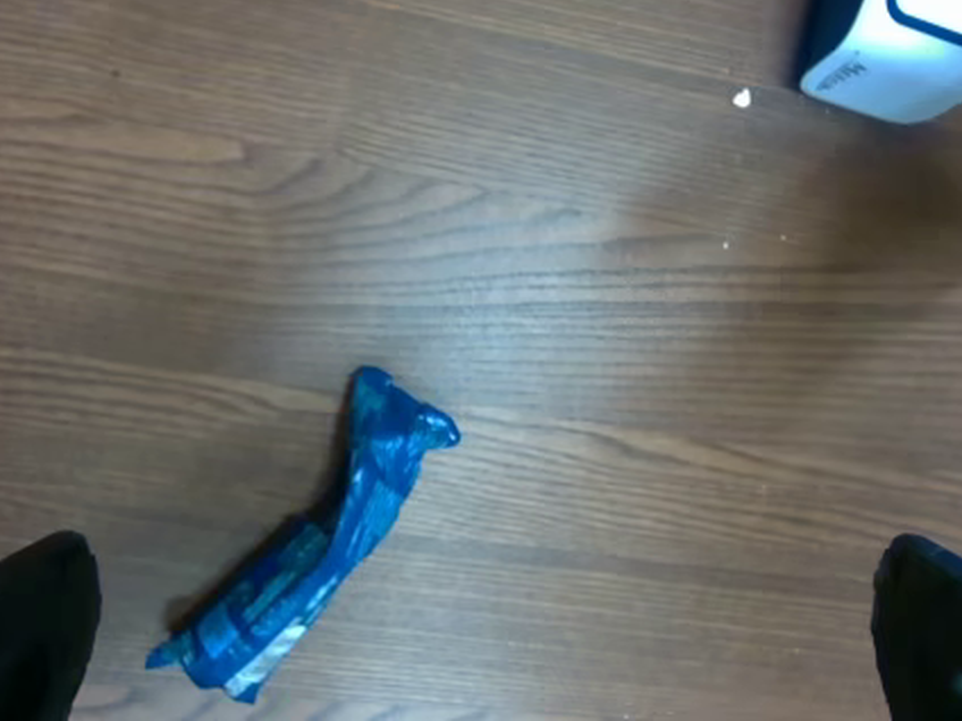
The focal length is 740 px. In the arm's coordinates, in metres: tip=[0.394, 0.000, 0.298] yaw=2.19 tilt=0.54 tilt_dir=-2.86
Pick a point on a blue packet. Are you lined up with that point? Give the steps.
Blue packet: pixel (248, 629)
Going straight down, the gripper lands at: (366, 408)
Gap right in the picture ≈ -0.053 m
Gap up in the picture ≈ -0.101 m
Picture right, in the arm's axes = (cos(yaw), sin(yaw)) = (cos(2.19), sin(2.19)) = (-0.580, 0.814)
Picture up, in the arm's axes = (-sin(yaw), cos(yaw)) = (-0.814, -0.580)
Move = gap right · picture right + gap up · picture up = -0.053 · (-0.580, 0.814) + (-0.101) · (-0.814, -0.580) = (0.113, 0.015) m
New position = tip + move = (0.394, 0.000) + (0.113, 0.015) = (0.507, 0.015) m
Length of the move = √(0.113² + 0.015²) = 0.114 m
Lined up (within 0.02 m)? 0.114 ≥ 0.02, so no
